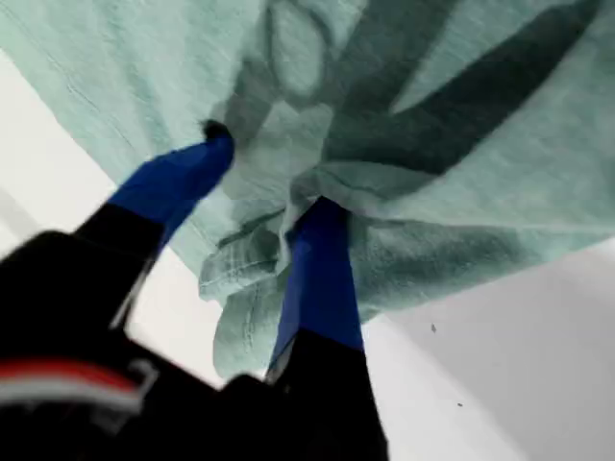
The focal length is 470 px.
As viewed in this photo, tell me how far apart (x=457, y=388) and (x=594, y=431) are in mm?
42

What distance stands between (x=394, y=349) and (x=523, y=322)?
47 mm

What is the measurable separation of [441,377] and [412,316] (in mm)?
27

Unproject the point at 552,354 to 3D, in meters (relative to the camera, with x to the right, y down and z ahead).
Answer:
(0.074, 0.037, 0.142)

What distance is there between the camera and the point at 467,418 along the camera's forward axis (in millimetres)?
172

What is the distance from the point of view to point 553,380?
147mm

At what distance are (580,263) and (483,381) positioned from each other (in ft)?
0.185

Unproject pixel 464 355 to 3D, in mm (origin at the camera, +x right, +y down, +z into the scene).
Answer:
(53, 41, 158)

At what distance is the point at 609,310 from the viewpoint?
127 millimetres

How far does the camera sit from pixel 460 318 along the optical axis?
15.1cm

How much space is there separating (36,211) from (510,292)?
277 mm

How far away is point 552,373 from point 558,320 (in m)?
0.021

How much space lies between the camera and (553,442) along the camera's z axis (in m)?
0.158

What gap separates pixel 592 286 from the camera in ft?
0.413

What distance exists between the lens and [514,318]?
0.142m

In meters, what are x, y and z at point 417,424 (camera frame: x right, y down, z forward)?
(0.045, 0.076, 0.187)

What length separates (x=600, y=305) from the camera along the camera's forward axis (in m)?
0.127

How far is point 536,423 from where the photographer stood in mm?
158
